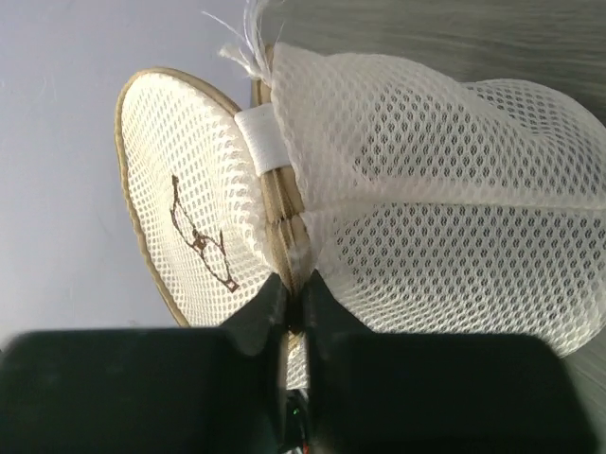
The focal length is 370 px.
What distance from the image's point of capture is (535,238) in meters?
0.14

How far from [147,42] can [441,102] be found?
457 millimetres

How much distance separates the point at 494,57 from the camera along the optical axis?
0.22 m

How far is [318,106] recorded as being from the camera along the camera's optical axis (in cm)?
13.2

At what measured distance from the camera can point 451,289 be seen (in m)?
0.14

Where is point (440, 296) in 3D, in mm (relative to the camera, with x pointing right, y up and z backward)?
(53, -27, -143)

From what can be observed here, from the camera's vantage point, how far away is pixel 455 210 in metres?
0.14

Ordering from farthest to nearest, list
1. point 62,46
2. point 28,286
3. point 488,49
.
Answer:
point 28,286 > point 62,46 > point 488,49

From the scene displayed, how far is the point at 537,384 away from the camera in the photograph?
0.105ft

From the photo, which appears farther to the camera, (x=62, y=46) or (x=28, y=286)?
(x=28, y=286)

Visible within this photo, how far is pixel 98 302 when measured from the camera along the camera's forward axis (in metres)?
0.63

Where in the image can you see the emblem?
(204,241)

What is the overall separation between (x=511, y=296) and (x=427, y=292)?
35 millimetres

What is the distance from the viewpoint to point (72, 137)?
485mm

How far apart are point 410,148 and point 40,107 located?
19.60 inches

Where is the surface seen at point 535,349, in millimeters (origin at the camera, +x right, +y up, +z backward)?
(22, -12, -35)

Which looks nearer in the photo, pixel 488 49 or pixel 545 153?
pixel 545 153

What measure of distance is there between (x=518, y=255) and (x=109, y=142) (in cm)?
52.3
